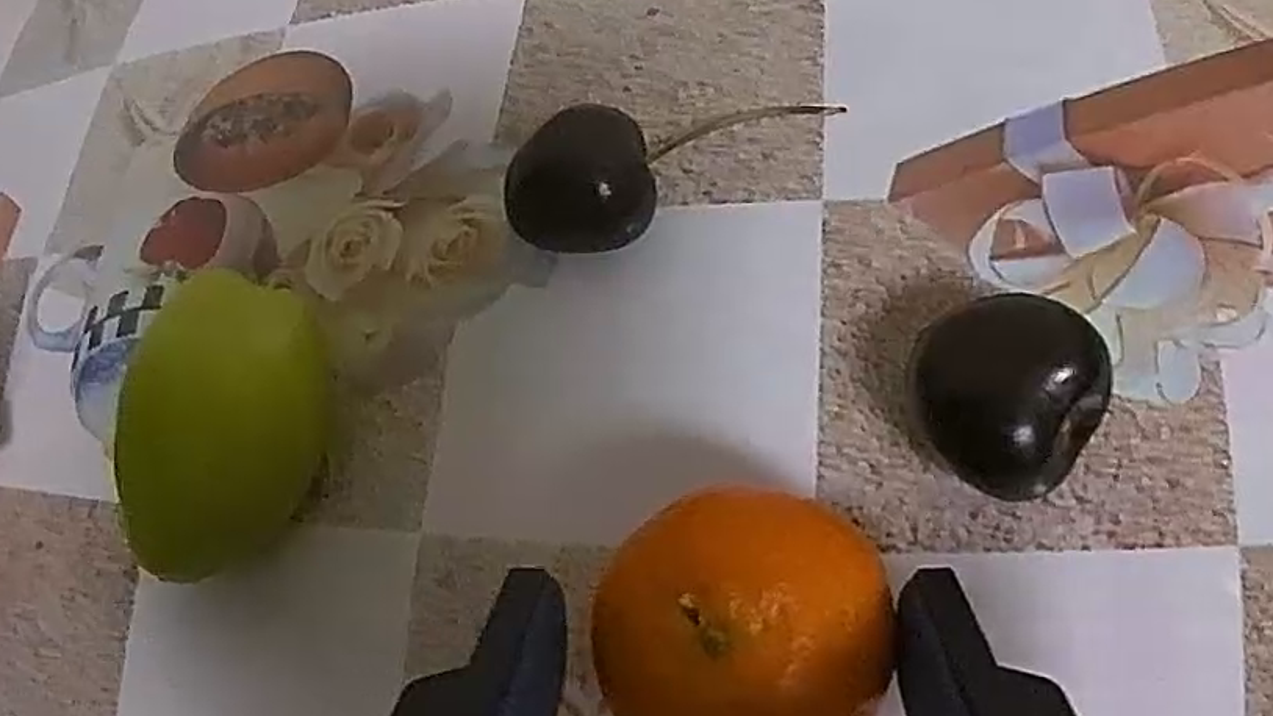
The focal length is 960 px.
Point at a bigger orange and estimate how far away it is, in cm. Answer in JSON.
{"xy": [746, 632], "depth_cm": 10.7}
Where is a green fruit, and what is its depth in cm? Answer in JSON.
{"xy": [225, 407], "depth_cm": 13.8}
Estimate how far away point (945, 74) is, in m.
0.172
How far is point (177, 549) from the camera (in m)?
0.138
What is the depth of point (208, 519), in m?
0.138
